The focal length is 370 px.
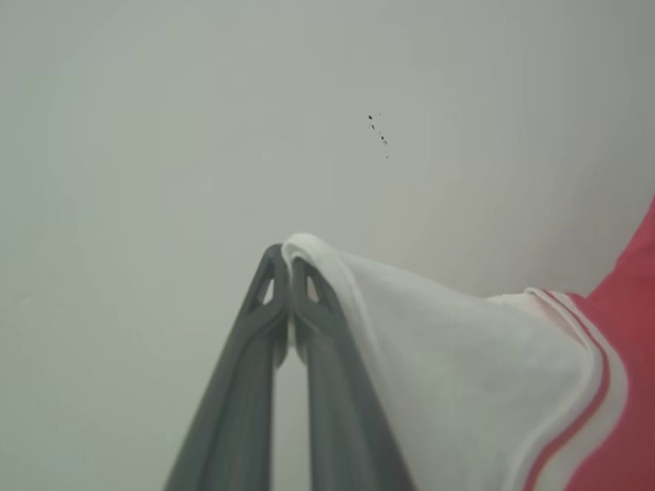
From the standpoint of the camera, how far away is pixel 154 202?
1.231 feet

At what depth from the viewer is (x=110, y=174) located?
0.361 metres

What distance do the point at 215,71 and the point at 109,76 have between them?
0.106 meters

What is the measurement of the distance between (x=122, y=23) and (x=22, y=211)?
0.213 meters

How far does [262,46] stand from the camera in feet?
1.242

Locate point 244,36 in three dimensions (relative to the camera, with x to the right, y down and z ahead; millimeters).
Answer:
(-87, -221, 371)

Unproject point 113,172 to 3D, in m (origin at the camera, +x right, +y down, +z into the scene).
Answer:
(-0.220, -0.075, 0.362)

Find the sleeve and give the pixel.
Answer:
[469,359]

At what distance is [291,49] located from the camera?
0.389m

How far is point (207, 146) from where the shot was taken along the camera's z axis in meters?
0.385

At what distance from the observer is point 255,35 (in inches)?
14.72

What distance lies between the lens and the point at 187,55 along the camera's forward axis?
1.184 ft

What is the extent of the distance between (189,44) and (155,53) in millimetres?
36

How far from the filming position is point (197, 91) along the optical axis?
0.371 metres

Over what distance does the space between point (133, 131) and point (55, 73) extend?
9.1 centimetres
